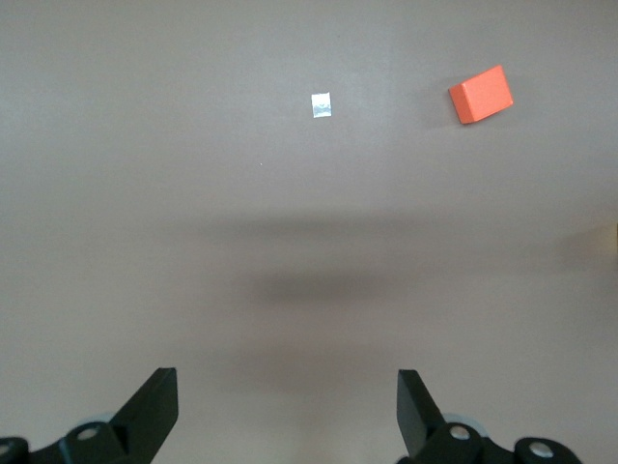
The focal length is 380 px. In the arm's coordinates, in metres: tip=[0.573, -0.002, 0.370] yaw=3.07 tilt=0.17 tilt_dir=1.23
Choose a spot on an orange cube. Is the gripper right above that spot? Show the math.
Orange cube: at (481, 96)
Where the gripper would land: (316, 213)
Offset right in the image ≈ 0.202 m
Offset up in the image ≈ 0.148 m
Image right, in the arm's axes = (cos(yaw), sin(yaw)) = (cos(3.07), sin(3.07)) = (-0.997, 0.072)
Image up, in the arm's axes = (-sin(yaw), cos(yaw)) = (-0.072, -0.997)
Move = offset right · image right + offset up · image up = 0.202 · (-0.997, 0.072) + 0.148 · (-0.072, -0.997) = (-0.212, -0.133) m
Target = tip + move = (0.573, -0.002) + (-0.212, -0.133) = (0.361, -0.135) m
Distance to move = √((-0.212)² + (-0.133)²) = 0.250 m
Lined up (within 0.02 m)? 0.250 ≥ 0.02, so no
